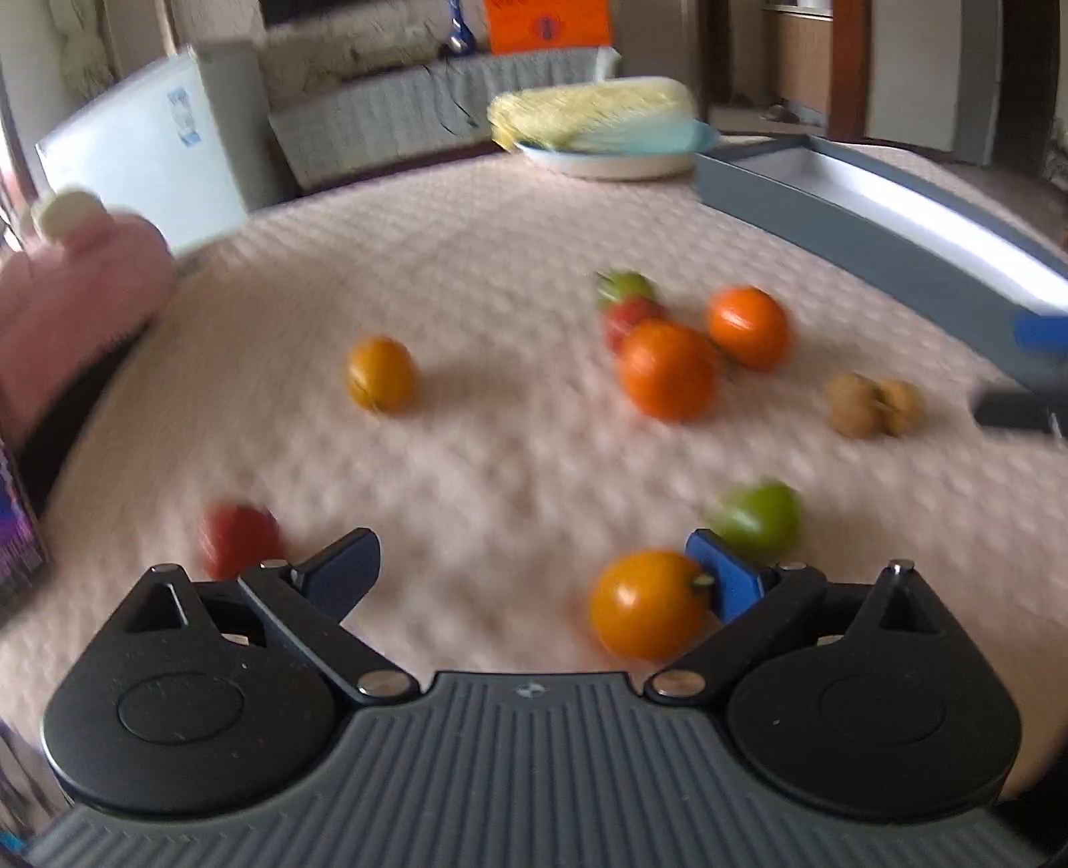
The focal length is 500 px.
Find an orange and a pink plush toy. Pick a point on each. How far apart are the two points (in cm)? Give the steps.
Orange: at (665, 362), depth ≈ 19.3 cm
Pink plush toy: at (124, 288), depth ≈ 27.2 cm
Difference across the image ≈ 37.0 cm
Depth difference = 27.2 - 19.3 = 7.9 cm
Total distance = √(difference across the image² + depth difference²) = √(37.0² + 7.9²) = 37.8 cm
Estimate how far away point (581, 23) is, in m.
1.268
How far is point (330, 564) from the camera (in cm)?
10.9
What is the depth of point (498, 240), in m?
0.351
